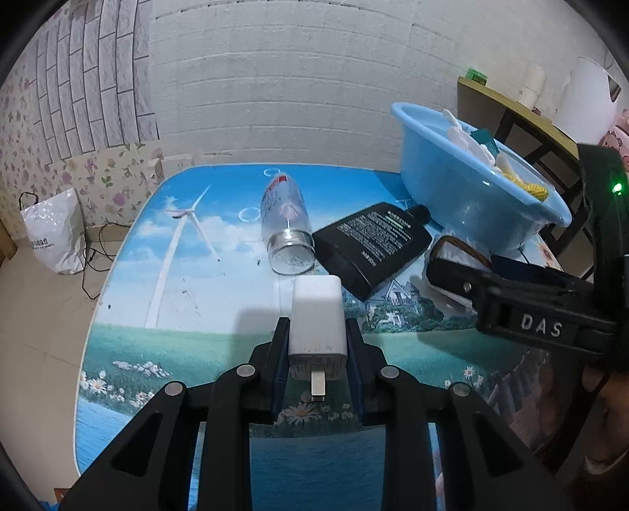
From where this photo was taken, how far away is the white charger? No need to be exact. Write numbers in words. Ninety-eight millimetres
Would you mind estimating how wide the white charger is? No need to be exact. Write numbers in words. Twenty-five millimetres
